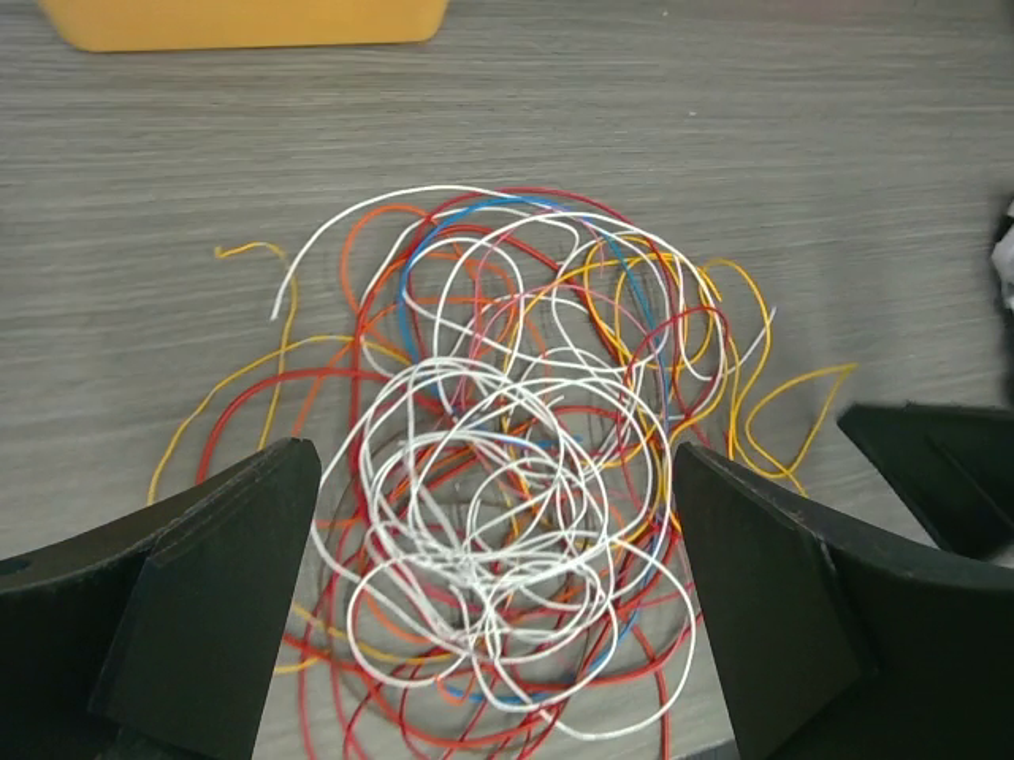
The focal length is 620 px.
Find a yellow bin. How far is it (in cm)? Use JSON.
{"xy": [175, 27], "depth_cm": 27.3}
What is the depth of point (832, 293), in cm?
40.1
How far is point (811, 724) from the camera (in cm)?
8.5
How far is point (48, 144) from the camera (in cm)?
27.2
